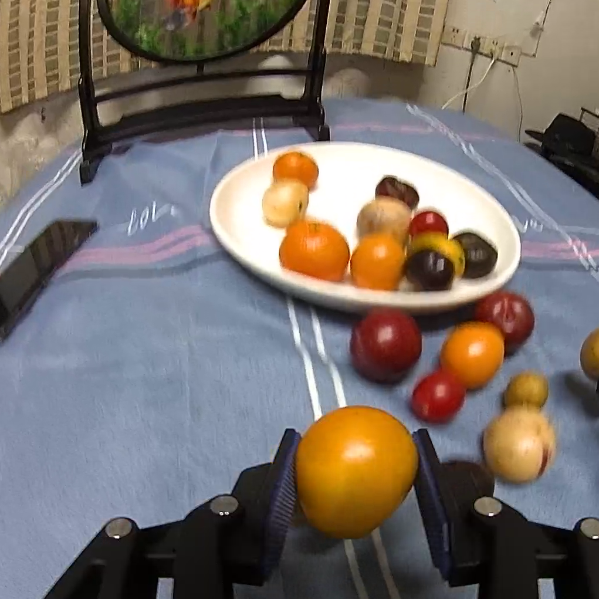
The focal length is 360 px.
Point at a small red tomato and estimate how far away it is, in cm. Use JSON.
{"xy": [437, 395], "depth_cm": 17.4}
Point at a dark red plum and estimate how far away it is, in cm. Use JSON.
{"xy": [385, 345], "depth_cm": 17.9}
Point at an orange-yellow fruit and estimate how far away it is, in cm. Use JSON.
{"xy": [356, 471], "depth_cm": 9.1}
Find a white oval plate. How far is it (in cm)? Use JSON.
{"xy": [249, 232], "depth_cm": 26.5}
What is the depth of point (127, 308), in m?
0.208
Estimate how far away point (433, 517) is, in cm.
7.9
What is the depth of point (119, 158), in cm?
38.1
